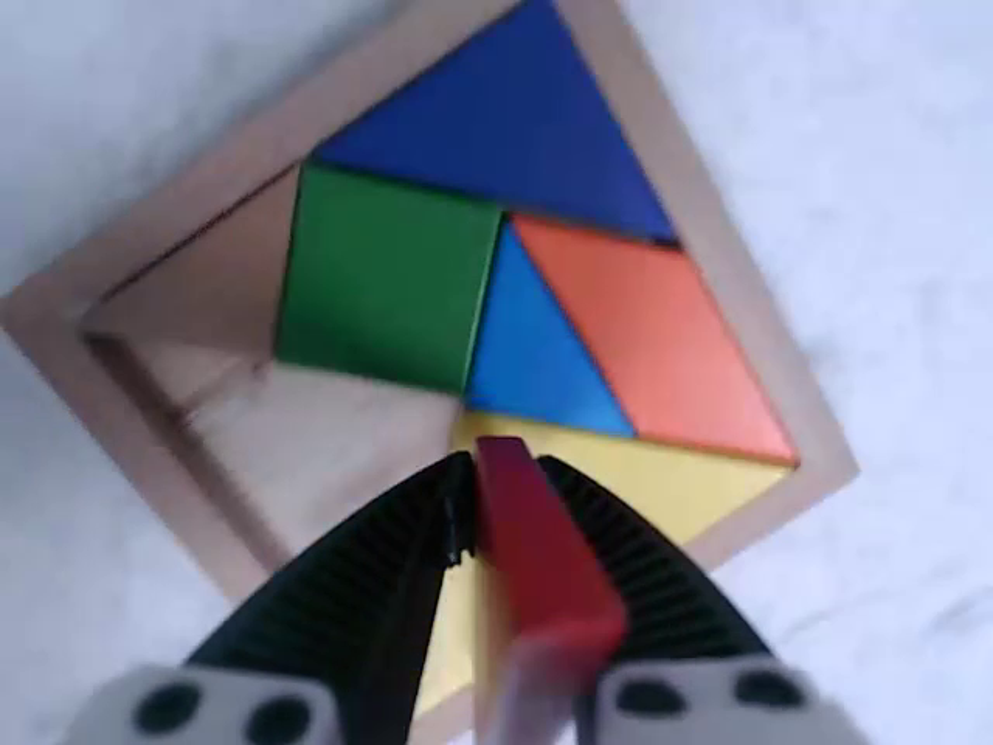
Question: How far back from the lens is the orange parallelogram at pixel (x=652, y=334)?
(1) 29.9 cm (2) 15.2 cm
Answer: (2)

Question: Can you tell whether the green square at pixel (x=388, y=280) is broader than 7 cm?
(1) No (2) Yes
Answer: (1)

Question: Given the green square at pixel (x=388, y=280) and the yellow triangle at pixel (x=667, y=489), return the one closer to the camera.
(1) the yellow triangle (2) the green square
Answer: (2)

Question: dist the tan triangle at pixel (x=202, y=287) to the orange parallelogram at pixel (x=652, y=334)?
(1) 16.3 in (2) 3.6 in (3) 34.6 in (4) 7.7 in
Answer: (2)

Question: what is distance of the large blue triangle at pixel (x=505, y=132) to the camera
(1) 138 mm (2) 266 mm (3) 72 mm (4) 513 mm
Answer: (1)

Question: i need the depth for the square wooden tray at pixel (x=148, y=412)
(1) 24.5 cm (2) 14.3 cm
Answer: (2)

